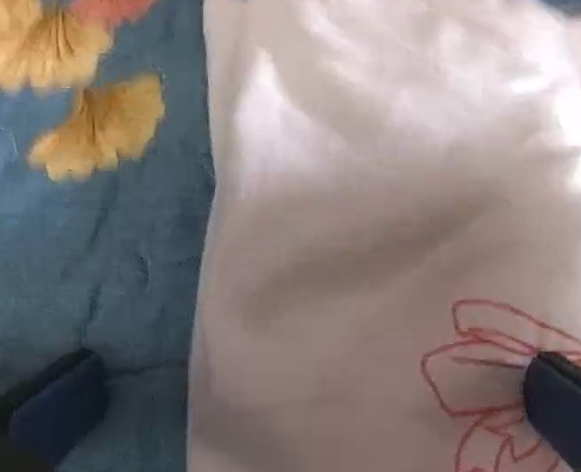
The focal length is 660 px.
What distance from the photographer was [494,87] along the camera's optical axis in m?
0.181

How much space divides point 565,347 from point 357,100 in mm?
86

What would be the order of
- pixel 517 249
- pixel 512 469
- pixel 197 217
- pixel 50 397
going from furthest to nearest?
pixel 197 217 > pixel 517 249 > pixel 512 469 > pixel 50 397

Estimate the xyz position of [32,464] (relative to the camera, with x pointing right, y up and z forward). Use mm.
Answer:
(-34, -31, 78)

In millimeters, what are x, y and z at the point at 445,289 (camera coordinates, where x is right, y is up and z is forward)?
(37, -13, 154)

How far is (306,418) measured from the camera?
0.140 metres

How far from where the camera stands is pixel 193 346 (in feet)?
0.504

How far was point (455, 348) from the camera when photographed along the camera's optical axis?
14.9 cm

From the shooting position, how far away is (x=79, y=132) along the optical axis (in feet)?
0.600

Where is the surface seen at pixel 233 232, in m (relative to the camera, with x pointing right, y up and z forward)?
(-0.014, 0.001, 0.156)

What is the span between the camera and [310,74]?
0.579 feet

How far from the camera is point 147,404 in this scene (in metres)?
0.159

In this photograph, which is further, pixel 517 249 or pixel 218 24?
pixel 218 24

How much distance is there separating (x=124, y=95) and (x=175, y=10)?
4.0 centimetres

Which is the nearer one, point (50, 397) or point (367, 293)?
point (50, 397)

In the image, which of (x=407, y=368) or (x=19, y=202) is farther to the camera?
(x=19, y=202)

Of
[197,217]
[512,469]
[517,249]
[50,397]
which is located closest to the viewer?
[50,397]

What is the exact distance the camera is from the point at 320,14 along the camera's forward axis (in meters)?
0.183

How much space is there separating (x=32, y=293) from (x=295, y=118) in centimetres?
8.4

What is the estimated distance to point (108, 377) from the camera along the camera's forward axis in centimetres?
15.9

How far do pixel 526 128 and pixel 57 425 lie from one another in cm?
14.3

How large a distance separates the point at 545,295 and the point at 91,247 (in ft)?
0.393

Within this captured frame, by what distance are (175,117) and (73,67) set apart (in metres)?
0.037
